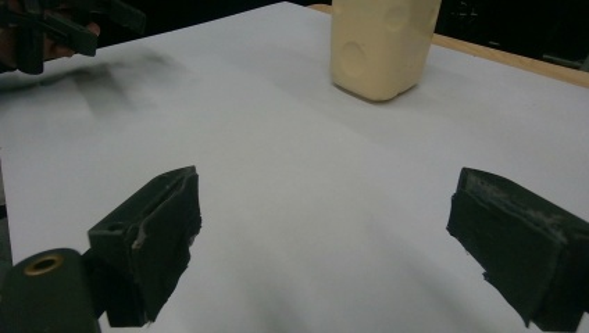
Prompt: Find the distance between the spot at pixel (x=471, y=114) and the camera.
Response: ~290 millimeters

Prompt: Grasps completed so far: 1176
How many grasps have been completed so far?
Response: 1176 grasps

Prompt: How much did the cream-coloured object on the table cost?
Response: I can't tell its price from the photo.

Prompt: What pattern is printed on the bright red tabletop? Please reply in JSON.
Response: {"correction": "The tabletop is white, not bright red", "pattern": "none visible"}

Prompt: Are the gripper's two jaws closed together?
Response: No, there is a wide gap between them.

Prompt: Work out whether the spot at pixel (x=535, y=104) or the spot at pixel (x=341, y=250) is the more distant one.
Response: the spot at pixel (x=535, y=104)

